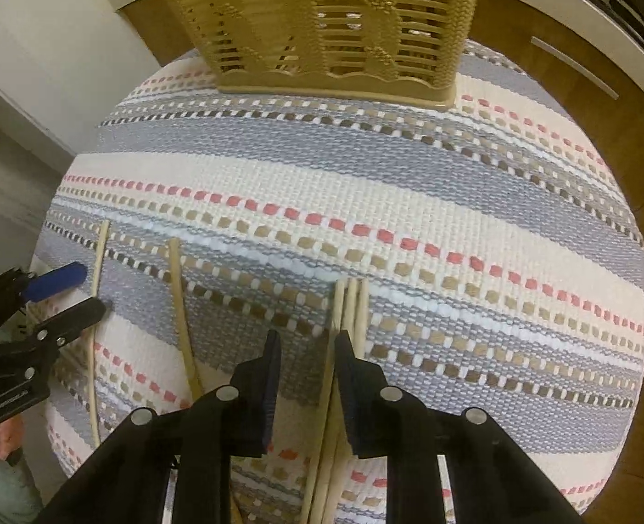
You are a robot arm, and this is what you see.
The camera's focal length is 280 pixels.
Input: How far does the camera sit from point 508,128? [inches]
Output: 5.6 in.
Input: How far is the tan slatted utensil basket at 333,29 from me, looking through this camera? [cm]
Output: 11.2 cm.
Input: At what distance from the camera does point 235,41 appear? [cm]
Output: 13.0 cm.
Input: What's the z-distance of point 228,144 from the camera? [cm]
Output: 16.7 cm.
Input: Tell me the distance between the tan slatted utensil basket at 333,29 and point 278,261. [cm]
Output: 13.1 cm.
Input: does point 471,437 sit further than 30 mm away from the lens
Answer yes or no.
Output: Yes.
